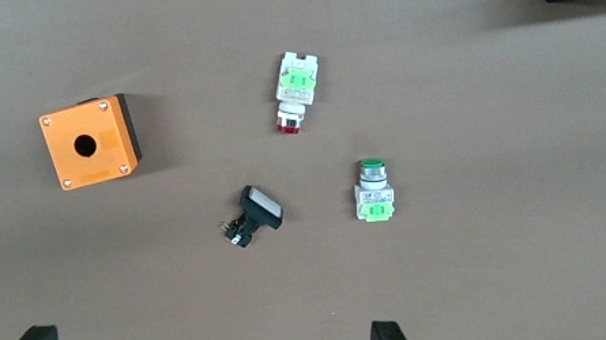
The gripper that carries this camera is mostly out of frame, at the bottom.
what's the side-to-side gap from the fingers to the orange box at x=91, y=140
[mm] left by 147 millimeters
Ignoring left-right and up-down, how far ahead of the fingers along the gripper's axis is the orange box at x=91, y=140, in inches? 14.0 inches
